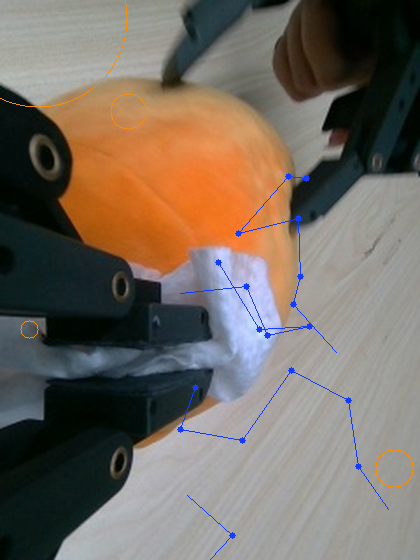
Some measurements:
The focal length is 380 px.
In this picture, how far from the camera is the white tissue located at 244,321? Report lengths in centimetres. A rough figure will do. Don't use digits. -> eleven centimetres
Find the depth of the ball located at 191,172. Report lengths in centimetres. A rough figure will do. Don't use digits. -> eleven centimetres
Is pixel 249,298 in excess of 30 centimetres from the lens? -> no
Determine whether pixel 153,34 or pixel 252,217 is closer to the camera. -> pixel 252,217
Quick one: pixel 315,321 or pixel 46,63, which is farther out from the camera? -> pixel 315,321
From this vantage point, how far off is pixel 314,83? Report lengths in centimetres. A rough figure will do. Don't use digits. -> twenty centimetres
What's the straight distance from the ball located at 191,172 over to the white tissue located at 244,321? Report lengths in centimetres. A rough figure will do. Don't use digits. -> four centimetres
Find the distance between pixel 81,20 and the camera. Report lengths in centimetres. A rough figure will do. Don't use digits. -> twenty-one centimetres
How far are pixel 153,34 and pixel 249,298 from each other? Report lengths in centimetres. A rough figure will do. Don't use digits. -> twenty-one centimetres
